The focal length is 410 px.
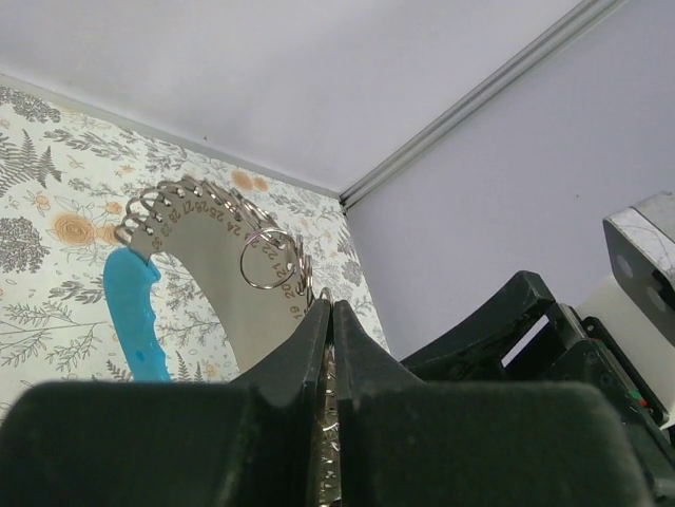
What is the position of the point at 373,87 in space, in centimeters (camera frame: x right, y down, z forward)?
(5.6, -28.4, 67.9)

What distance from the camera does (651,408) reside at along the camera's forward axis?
0.157 meters

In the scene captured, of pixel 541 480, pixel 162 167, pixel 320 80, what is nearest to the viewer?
pixel 541 480

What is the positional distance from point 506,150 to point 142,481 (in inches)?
31.17

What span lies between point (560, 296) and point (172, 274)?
0.573 metres

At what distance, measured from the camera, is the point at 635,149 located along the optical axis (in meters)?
0.598

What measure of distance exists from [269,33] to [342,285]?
16.26 inches

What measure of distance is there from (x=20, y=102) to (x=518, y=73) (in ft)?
2.442

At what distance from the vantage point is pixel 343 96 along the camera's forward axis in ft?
2.222

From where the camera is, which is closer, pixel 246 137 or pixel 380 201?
pixel 246 137

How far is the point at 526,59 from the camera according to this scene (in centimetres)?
70.4

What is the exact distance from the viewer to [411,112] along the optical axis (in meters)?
0.764

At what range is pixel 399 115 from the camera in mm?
763

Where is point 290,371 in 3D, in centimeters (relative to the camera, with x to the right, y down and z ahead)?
(-1.0, 2.4, 8.6)

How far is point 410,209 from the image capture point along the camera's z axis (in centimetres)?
84.3

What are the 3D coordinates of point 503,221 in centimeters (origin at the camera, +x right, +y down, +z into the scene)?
(28.6, -6.6, 71.6)

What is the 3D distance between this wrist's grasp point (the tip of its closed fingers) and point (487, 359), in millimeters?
99

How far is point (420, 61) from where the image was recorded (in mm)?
660

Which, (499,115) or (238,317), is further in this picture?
(499,115)

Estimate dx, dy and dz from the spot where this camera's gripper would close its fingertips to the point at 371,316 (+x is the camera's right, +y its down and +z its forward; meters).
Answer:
(0.063, 0.087, 0.611)

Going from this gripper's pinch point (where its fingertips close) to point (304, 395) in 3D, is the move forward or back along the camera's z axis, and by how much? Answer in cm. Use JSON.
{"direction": "back", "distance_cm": 7.9}

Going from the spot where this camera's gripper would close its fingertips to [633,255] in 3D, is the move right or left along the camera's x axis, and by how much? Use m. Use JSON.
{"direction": "right", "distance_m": 0.111}

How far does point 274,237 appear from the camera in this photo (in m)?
0.157

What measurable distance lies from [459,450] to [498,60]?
32.14 inches

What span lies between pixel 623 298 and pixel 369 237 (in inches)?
28.71

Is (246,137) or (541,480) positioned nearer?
(541,480)

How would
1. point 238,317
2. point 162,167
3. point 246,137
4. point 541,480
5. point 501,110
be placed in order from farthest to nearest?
point 501,110, point 246,137, point 162,167, point 238,317, point 541,480
